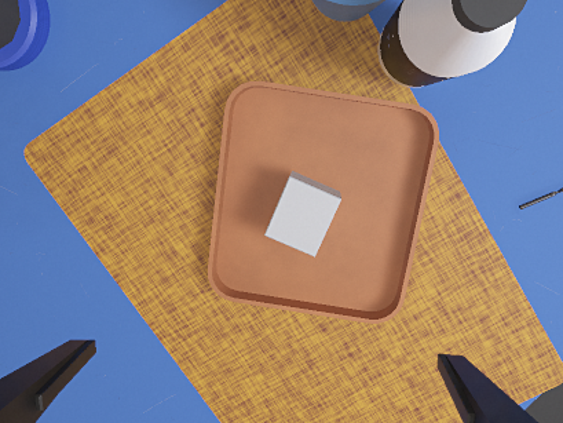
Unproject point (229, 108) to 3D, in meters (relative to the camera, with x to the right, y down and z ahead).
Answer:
(-0.042, -0.083, 0.369)

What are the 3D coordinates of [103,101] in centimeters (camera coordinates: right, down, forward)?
(-15.1, -9.4, 39.7)

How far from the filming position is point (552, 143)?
372 mm

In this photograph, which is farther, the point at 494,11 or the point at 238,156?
the point at 238,156

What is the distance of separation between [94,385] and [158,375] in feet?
0.22

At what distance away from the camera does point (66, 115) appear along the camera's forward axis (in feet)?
1.32

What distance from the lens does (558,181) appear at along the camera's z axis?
1.238ft

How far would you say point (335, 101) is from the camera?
37.7 cm

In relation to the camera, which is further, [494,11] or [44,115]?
[44,115]

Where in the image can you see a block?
(303,214)

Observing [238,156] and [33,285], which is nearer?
[238,156]

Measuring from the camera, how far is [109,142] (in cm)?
40.4

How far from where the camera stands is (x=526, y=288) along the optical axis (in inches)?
15.69

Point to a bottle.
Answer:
[453,22]

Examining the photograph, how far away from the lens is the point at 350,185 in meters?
0.39

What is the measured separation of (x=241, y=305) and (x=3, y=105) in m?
0.27

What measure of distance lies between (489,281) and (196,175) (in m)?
0.28

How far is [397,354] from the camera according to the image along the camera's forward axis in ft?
1.38

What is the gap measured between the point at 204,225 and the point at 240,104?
0.11 m

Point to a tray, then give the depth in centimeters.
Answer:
[342, 159], 38.6 centimeters
